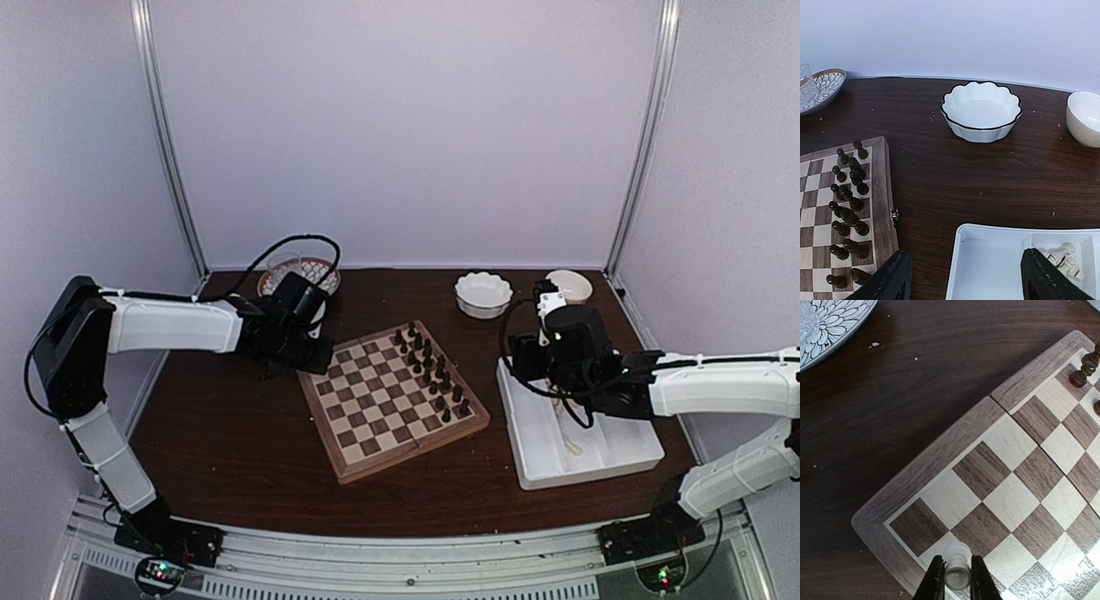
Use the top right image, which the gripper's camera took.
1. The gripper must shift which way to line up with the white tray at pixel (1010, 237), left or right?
Right
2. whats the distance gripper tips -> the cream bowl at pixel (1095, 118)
38.4 cm
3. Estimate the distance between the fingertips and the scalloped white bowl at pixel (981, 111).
33.3 cm
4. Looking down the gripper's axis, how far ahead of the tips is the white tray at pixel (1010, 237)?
10.6 cm
